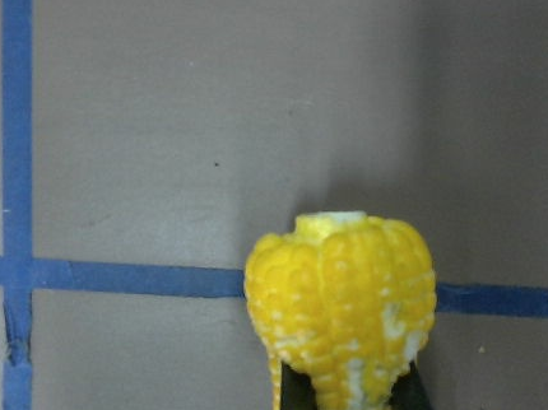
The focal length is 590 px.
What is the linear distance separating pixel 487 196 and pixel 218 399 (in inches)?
4.38

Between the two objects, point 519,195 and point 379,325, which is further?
point 519,195

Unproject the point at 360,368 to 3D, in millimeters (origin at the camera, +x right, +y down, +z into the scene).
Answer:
(21, 39, 142)

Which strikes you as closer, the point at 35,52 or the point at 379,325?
the point at 379,325

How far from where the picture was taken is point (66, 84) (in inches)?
7.64

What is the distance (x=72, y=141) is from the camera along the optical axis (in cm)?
19.6

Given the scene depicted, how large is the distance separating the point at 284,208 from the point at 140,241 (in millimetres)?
49

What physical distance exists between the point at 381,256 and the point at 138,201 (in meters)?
0.09

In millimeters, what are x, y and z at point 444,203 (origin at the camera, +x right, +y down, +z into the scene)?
(55, -1, 189)

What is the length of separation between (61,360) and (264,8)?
0.443ft

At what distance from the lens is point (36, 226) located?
20.0 centimetres

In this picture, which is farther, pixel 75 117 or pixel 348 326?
pixel 75 117

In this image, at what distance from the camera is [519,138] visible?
0.18 m

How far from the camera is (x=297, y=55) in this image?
7.37 inches

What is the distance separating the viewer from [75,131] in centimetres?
19.5

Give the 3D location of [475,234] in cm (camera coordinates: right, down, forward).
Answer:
(6.5, 1.0, 18.9)

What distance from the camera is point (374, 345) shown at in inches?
5.63

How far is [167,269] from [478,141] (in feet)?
0.36

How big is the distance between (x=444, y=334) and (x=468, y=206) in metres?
0.04

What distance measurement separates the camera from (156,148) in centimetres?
19.4

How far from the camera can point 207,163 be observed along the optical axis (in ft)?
0.63
